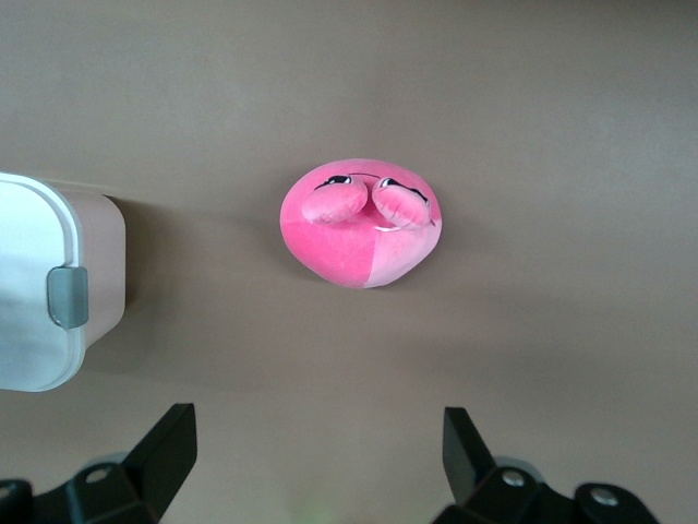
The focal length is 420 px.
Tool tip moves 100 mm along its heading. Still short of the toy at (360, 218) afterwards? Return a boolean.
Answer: True
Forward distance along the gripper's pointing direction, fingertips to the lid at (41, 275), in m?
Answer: 0.27 m.
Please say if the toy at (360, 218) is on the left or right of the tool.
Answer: Right.
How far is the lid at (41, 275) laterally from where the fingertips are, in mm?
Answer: 306 mm to the left.
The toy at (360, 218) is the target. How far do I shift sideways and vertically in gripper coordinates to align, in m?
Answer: 0.02 m to the right, then 0.07 m up.
